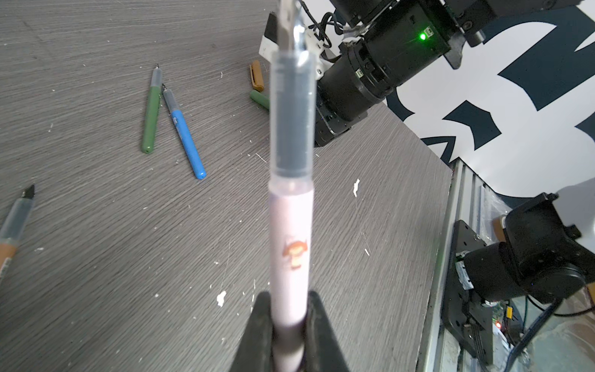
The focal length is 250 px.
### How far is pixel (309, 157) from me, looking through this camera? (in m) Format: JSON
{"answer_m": 0.055}

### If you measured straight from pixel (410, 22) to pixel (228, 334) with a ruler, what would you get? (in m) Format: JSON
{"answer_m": 0.265}

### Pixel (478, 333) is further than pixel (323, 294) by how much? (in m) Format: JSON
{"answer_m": 0.073}

